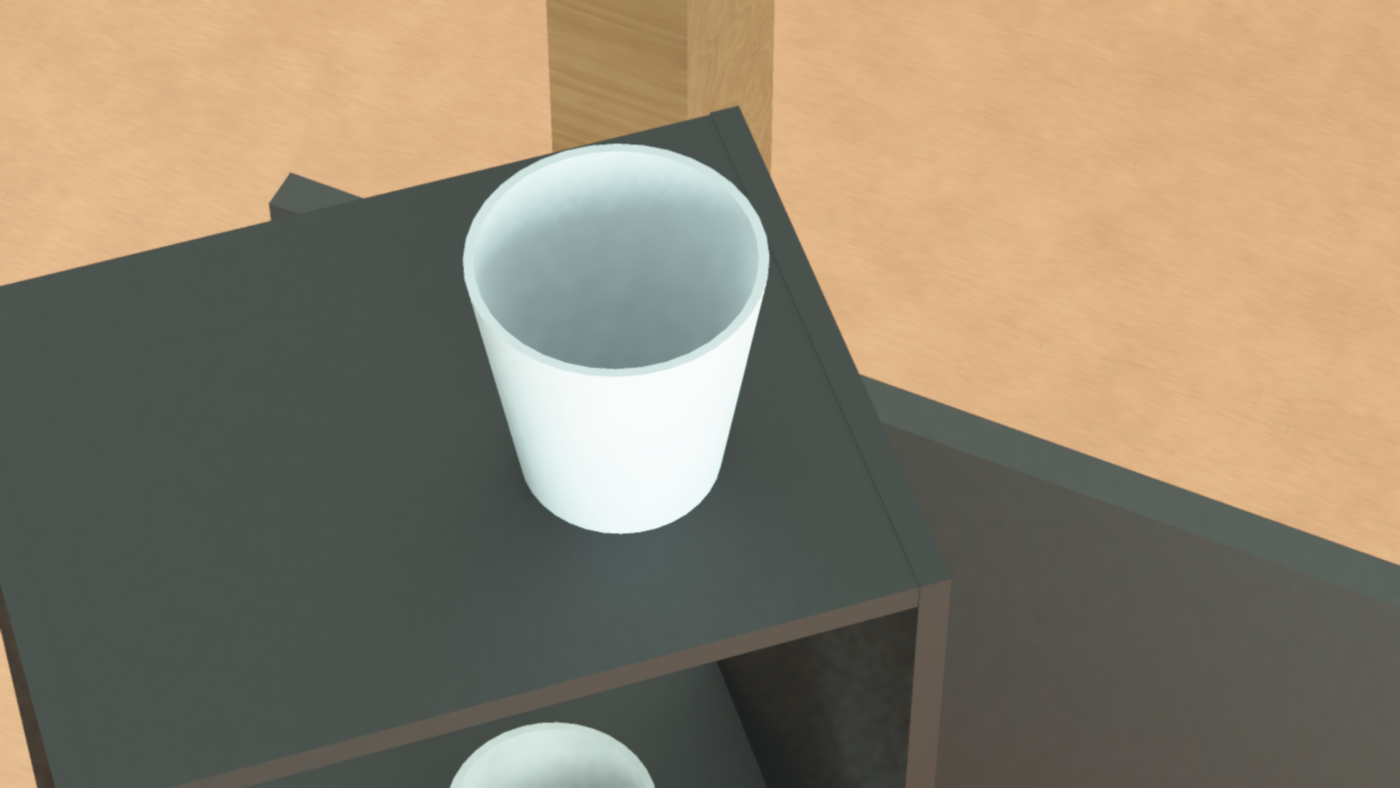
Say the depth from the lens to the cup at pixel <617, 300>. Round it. 1.3 metres
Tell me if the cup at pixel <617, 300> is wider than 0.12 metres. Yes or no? No
